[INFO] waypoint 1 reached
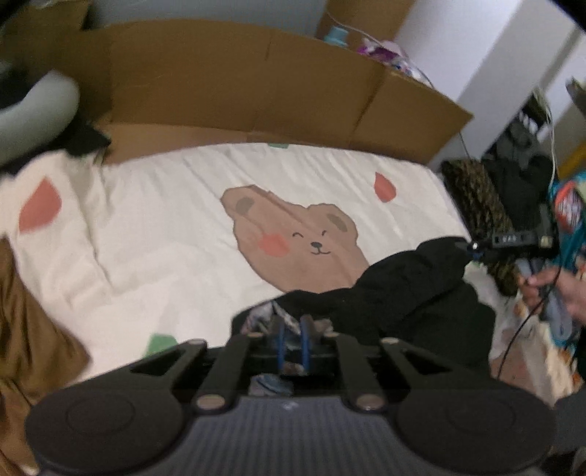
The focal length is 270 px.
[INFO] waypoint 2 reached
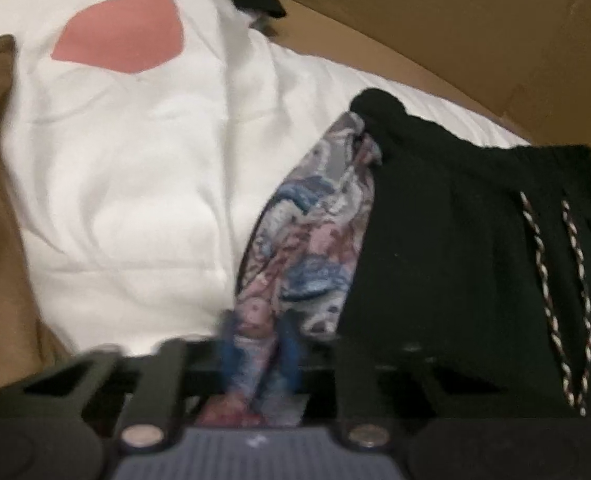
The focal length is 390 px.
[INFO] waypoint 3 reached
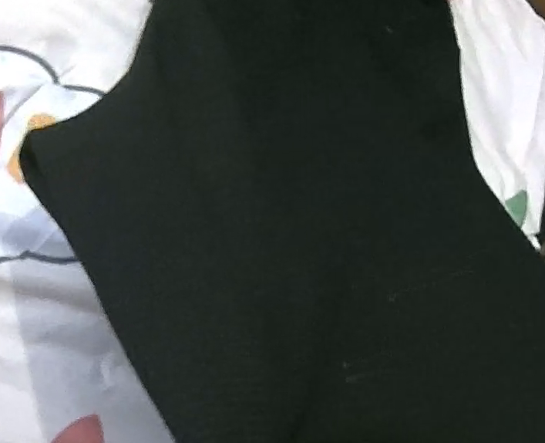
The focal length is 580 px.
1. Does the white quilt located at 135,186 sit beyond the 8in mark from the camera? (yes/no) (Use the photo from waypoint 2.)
no
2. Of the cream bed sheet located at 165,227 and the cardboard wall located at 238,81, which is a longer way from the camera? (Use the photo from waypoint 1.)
the cardboard wall
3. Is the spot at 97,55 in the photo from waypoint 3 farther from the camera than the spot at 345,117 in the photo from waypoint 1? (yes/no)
no
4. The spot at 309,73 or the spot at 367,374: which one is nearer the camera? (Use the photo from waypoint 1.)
the spot at 367,374
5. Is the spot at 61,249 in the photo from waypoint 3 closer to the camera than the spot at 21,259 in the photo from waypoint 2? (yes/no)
no
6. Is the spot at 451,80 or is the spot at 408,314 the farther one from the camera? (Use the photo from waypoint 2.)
the spot at 451,80
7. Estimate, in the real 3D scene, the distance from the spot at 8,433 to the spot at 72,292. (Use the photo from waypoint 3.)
3.2in
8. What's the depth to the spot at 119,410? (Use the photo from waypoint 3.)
11.1in
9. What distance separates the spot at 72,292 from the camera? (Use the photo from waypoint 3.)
11.1in
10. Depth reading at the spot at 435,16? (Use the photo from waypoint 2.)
14.1in
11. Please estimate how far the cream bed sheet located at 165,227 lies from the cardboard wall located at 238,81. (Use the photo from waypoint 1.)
12.0in
